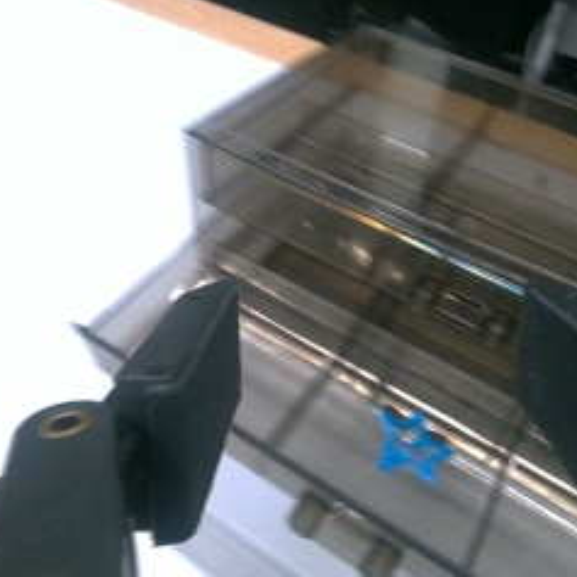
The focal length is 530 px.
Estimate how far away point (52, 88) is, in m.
0.396
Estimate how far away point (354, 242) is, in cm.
18.1
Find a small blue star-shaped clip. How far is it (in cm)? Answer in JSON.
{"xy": [412, 449], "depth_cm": 21.7}
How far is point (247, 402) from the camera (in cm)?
23.5
